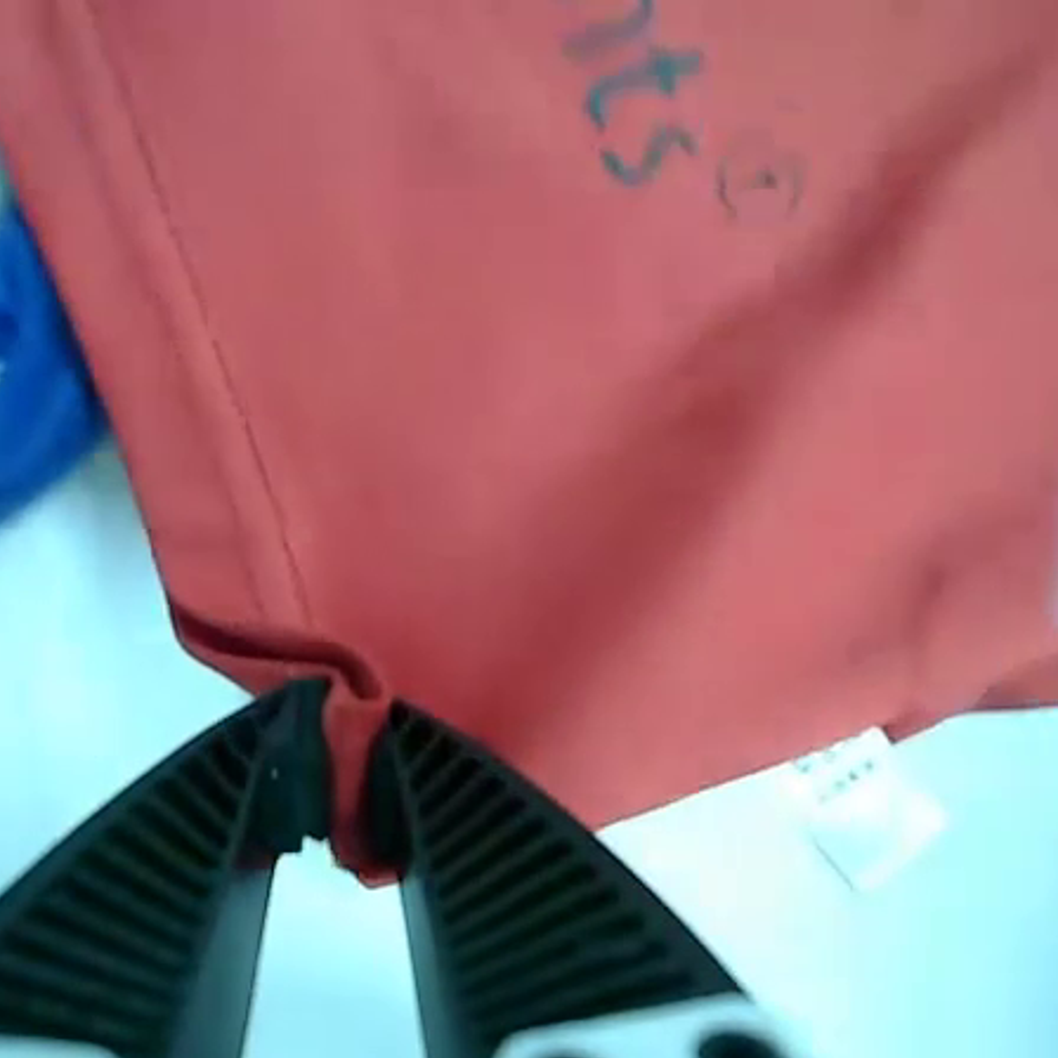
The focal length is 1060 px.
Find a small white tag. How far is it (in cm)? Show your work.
Location: (872, 820)
Edge pixels: (815, 840), (898, 775)
Size in the image = sqrt((898 - 815)^2 + (840 - 775)^2) = 105 px
Real size ≈ 1.8 cm
Depth = focal length * real size / size in the image = 1060 * 1.8 / 105 = 18.2 cm
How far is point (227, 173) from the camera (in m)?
0.155
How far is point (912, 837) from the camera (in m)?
0.188
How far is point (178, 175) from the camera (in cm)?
15.4
